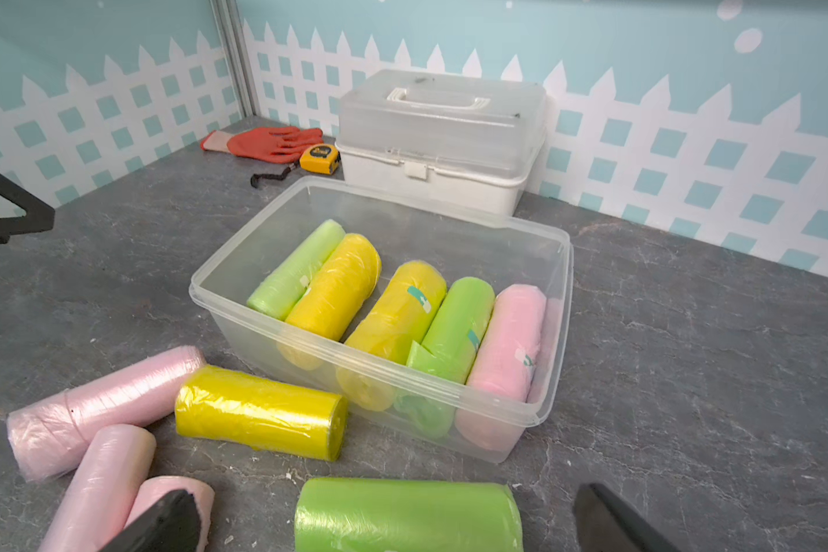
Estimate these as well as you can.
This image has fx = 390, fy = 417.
If the green roll @ (408, 527) stays put, must the gripper move to the right to align with it? Yes or no? Answer: Yes
Against the green roll @ (408, 527), is the yellow roll @ (230, 406) positioned right or left in this shot? Answer: Left
Could you check whether the gripper is right or left of the pink roll @ (52, 428) in this image? Answer: Right
